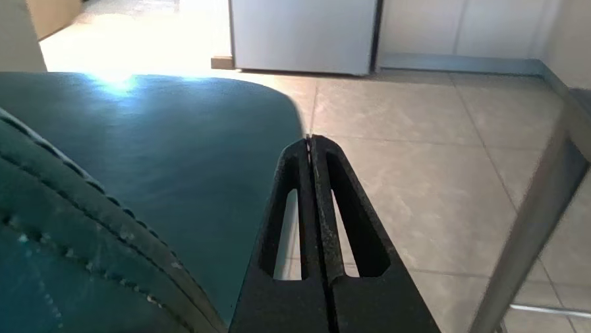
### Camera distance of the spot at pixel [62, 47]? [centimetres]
220.8cm

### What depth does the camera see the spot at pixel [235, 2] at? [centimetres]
181.4cm

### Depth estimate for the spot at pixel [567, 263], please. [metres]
1.075m

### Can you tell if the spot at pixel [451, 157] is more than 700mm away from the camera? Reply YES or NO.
YES

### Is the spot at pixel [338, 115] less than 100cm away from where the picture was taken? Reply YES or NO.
NO

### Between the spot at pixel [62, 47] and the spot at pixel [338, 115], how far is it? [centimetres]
158.5cm

